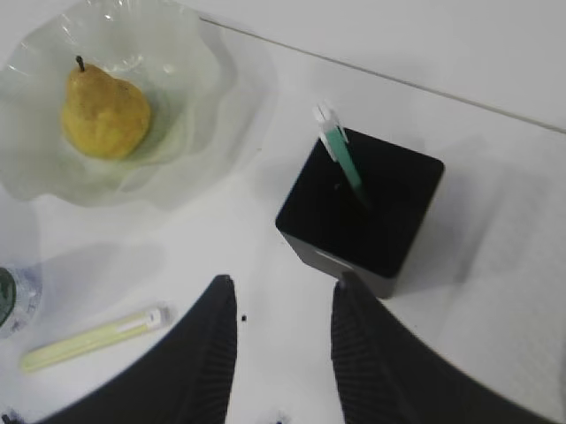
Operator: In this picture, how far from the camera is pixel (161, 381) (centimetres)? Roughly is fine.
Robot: 7 centimetres.
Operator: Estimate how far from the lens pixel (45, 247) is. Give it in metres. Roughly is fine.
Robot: 0.40 metres.
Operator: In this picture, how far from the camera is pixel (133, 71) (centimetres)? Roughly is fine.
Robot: 44 centimetres.
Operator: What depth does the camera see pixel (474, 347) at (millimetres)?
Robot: 295 millimetres.
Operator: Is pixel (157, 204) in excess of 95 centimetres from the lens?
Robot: No.
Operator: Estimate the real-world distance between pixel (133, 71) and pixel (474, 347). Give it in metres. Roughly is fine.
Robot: 0.39 metres.
